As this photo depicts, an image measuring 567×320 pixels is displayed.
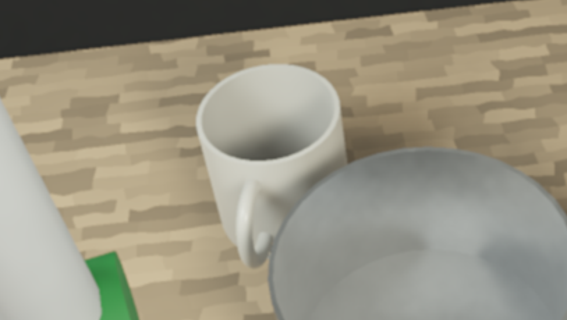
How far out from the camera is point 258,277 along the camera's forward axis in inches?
28.51

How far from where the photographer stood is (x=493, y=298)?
0.682m

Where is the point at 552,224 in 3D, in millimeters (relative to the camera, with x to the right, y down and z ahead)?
(153, 37, 620)

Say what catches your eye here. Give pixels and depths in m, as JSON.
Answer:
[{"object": "mug", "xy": [268, 131], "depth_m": 0.767}, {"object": "pot", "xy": [426, 306], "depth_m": 0.685}]

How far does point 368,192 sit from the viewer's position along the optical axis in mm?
670

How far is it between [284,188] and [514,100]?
218 mm

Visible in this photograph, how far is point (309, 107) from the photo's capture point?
2.436 ft

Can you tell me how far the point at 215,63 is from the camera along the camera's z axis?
0.877 metres

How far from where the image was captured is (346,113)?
2.686ft

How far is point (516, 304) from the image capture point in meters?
0.677

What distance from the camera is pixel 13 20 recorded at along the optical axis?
7.389ft

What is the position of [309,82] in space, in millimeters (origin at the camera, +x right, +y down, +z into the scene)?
(17, -51, 723)
